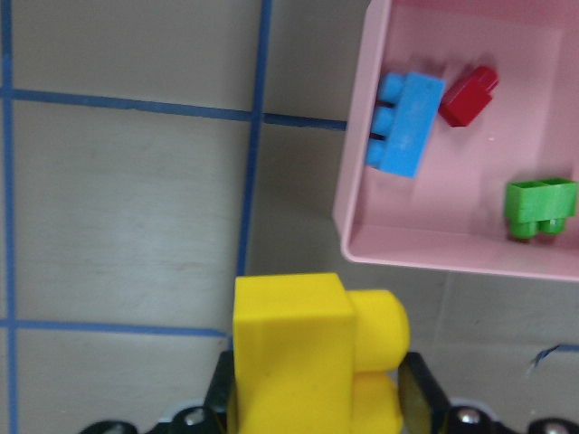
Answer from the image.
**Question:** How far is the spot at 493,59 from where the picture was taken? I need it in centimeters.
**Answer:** 43.3 centimeters

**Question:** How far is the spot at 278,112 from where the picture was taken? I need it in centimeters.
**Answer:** 42.8 centimeters

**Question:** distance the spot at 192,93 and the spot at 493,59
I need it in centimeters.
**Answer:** 31.1 centimeters

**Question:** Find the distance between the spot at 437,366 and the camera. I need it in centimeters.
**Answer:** 50.8 centimeters

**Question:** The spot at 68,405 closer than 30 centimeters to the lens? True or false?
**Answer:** false

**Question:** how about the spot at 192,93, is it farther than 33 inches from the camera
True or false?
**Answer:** false

